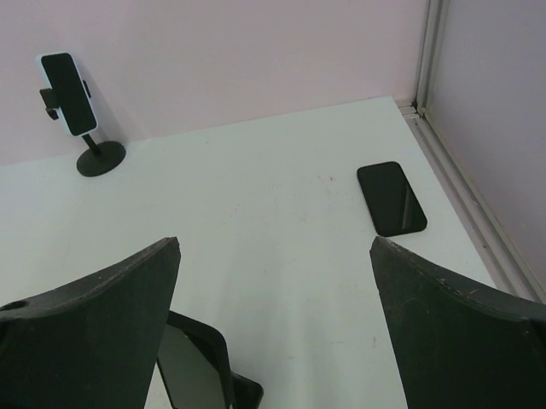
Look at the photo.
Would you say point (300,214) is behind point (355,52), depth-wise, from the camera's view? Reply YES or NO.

NO

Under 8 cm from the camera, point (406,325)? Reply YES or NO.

NO

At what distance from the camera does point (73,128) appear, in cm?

63.8 cm.

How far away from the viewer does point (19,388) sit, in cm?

Roughly 6.2 cm from the viewpoint.

